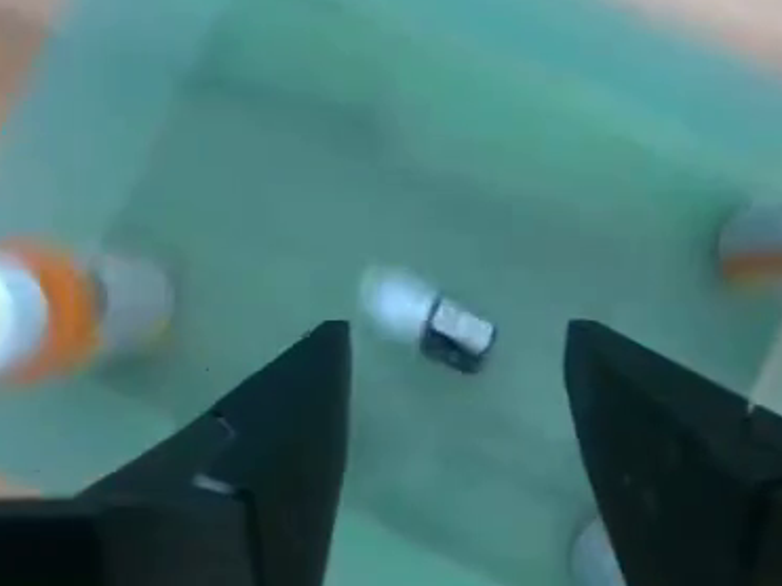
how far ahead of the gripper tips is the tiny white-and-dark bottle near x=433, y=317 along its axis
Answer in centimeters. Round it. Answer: 13
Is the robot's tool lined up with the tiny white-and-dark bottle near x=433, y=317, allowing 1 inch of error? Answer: no
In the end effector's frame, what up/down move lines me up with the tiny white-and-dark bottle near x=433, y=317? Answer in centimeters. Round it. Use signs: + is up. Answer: -6
